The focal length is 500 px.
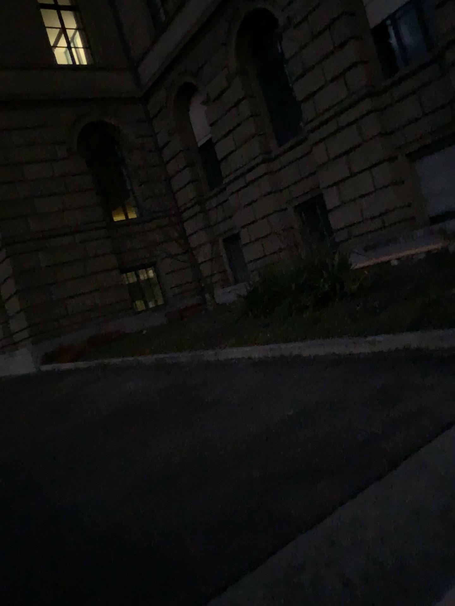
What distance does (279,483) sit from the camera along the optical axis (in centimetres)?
222

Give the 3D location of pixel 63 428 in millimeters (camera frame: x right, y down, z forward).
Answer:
(-1548, 1260, 4789)

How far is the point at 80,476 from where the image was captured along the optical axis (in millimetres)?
3199

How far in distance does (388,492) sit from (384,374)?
5.68 ft

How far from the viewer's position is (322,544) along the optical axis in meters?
1.65

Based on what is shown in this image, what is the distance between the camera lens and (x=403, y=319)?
441 centimetres

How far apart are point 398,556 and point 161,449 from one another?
2.02m

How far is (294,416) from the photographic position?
10.3ft

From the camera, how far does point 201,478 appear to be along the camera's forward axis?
256 centimetres

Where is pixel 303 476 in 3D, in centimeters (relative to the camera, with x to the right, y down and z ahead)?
(34, 79, 222)

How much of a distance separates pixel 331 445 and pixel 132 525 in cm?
101

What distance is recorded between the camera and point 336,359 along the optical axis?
4430 millimetres

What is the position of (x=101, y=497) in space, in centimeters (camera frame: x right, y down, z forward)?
(-67, 108, 270)

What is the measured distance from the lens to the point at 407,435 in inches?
91.1

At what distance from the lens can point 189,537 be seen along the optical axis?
196 centimetres
